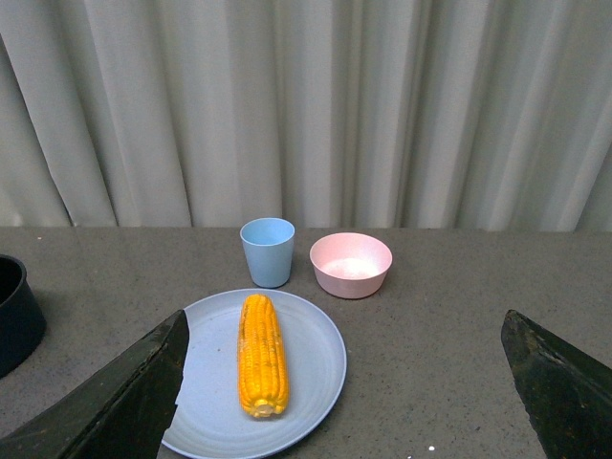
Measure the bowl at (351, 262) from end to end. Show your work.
Physical size ≈ 11.2 cm
Edges: (314, 265), (389, 265)
Apparent size = 389 − 314 = 75 px
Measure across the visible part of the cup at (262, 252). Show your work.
Physical size ≈ 6.5 cm
Edges: (245, 252), (292, 252)
Apparent size = 292 − 245 = 47 px
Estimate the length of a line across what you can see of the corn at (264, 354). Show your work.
Physical size ≈ 4.6 cm
Edges: (238, 357), (283, 352)
Apparent size = √((283 − 238)² + (357 − 352)²) = 45 px
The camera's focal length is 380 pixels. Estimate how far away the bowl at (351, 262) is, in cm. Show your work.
Depth = focal length × physical size ÷ apparent size = 380 × 11.2 ÷ 75 = 56.7 cm
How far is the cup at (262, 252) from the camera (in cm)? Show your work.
Depth = focal length × physical size ÷ apparent size = 380 × 6.5 ÷ 47 = 52.6 cm
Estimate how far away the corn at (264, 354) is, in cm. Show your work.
Depth = focal length × physical size ÷ apparent size = 380 × 4.6 ÷ 45 = 38.8 cm
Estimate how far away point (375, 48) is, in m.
0.587
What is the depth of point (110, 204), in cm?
71.2
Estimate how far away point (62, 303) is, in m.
0.537
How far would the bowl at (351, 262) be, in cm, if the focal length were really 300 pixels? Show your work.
Depth = focal length × physical size ÷ apparent size = 300 × 11.2 ÷ 75 = 44.8 cm
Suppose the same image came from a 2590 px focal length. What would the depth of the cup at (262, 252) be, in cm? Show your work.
Depth = focal length × physical size ÷ apparent size = 2590 × 6.5 ÷ 47 = 358.2 cm
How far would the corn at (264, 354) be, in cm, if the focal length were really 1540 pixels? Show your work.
Depth = focal length × physical size ÷ apparent size = 1540 × 4.6 ÷ 45 = 157.4 cm
